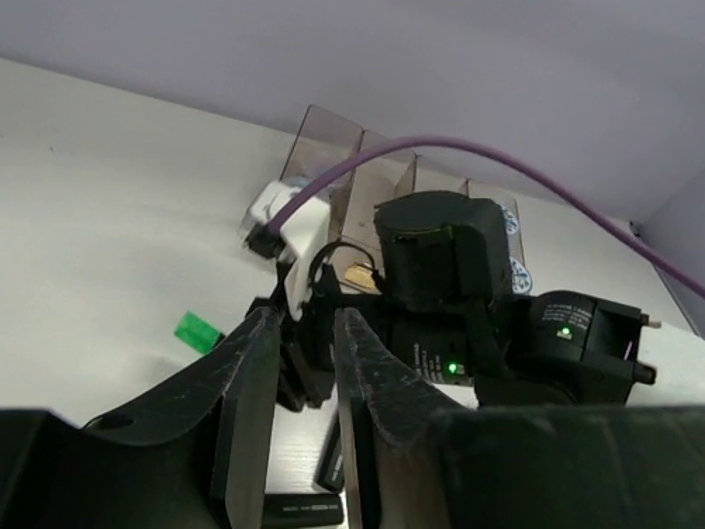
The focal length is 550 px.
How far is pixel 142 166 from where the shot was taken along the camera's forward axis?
598 mm

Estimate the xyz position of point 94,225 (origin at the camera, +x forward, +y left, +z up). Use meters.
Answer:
(0.522, 0.251, 0.038)

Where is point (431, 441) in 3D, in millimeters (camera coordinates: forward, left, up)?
(35, -5, -11)

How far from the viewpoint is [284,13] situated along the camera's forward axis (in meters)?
0.634

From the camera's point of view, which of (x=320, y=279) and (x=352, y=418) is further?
(x=320, y=279)

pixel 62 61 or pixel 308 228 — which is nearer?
pixel 308 228

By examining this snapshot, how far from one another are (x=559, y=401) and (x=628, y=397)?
0.110 ft

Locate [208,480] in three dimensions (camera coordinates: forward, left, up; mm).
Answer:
(70, 19, -28)

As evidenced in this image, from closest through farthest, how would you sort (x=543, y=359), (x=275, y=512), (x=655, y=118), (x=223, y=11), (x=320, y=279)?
(x=543, y=359), (x=320, y=279), (x=275, y=512), (x=223, y=11), (x=655, y=118)

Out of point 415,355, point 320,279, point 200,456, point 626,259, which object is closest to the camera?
point 200,456

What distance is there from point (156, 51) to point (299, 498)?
0.526 m

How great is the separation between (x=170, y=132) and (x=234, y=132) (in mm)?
83

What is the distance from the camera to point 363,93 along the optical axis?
0.733m

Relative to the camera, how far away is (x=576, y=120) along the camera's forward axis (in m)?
0.819

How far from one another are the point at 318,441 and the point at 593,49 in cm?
61.2

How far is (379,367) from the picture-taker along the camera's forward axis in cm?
9.8

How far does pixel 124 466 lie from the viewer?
0.045m

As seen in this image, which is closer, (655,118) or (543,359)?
(543,359)

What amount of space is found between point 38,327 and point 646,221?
0.998 meters

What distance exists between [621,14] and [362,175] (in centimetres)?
38.2

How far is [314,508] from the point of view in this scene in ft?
1.406

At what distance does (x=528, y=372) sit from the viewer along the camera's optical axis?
0.994 feet

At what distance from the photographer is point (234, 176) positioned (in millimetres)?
651
